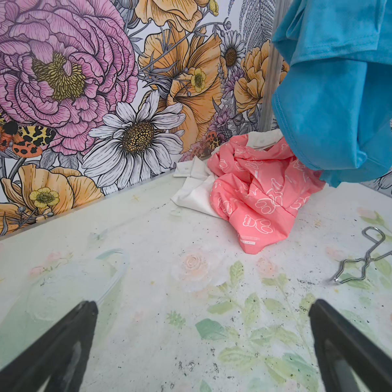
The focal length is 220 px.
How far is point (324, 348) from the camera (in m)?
0.088
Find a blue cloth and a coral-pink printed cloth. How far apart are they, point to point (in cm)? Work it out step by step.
Blue cloth: at (355, 85), depth ≈ 25.5 cm
Coral-pink printed cloth: at (258, 193), depth ≈ 46.6 cm
Difference across the image ≈ 13.7 cm
Depth difference = 46.6 - 25.5 = 21.1 cm
Straight-line distance = sqrt(difference across the image^2 + depth difference^2) = sqrt(13.7^2 + 21.1^2) = 25.2 cm
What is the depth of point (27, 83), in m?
0.463
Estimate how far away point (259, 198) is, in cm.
46.3
